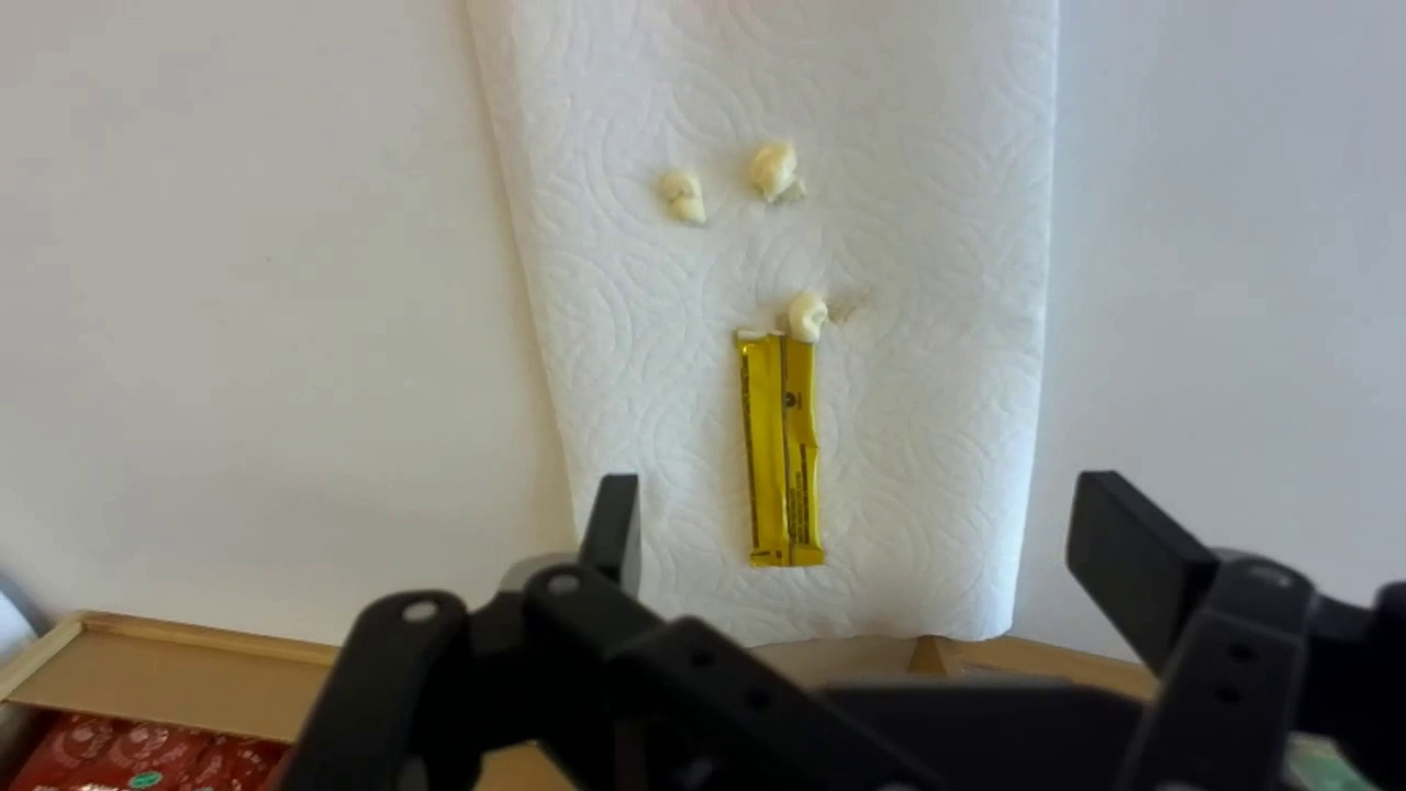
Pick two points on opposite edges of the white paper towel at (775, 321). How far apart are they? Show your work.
True span ≈ 17.7 cm
Edges: (536, 321), (1042, 321)
Span in pixels = 1042 - 536 = 506 px
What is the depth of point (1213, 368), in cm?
28.5
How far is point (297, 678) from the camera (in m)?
0.345
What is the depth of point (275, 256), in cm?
29.0
